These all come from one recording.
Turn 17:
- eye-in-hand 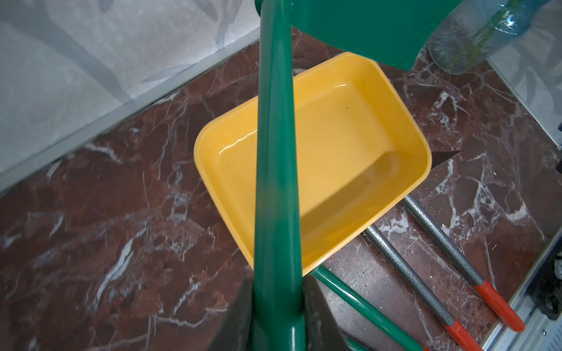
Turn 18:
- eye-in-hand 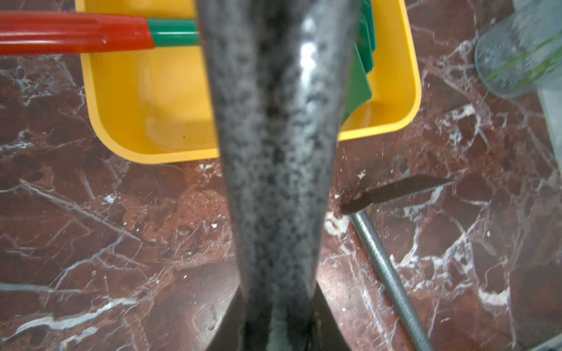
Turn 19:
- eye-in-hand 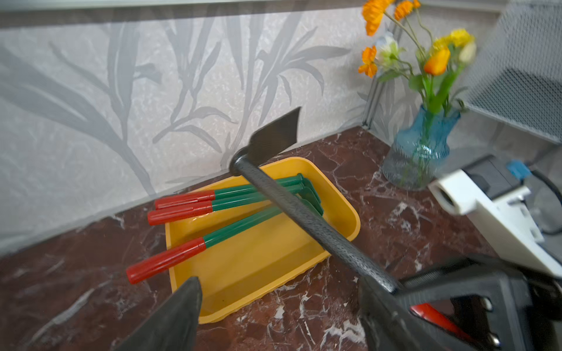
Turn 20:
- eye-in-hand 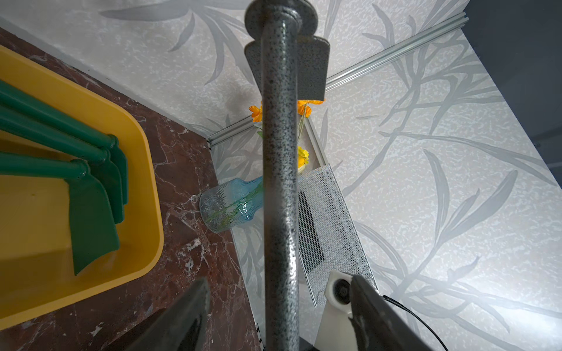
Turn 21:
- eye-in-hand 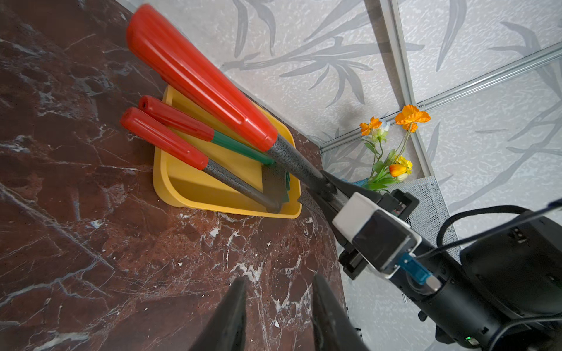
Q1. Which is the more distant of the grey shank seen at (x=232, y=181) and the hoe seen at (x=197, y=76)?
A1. grey shank

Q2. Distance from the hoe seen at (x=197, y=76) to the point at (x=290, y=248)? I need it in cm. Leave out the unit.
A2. 50.5

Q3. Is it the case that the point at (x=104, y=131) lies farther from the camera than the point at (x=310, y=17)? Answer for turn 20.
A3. Yes.

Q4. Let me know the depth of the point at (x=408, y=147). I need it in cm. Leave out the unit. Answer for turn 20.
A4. 65.7

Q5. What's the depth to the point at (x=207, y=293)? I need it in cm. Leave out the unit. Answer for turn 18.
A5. 24.3

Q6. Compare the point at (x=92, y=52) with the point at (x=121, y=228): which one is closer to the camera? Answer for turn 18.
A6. point at (x=92, y=52)

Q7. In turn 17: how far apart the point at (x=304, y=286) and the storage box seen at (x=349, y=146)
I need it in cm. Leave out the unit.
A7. 35.3

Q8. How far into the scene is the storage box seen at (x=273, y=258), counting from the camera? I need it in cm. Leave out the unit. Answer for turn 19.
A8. 40.5

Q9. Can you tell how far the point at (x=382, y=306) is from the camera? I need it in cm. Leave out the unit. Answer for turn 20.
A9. 7.2

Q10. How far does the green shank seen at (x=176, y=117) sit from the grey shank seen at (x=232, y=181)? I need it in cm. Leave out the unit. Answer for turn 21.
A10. 13.1

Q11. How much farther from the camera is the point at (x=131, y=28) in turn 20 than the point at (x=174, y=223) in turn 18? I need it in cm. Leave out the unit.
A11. 12.1

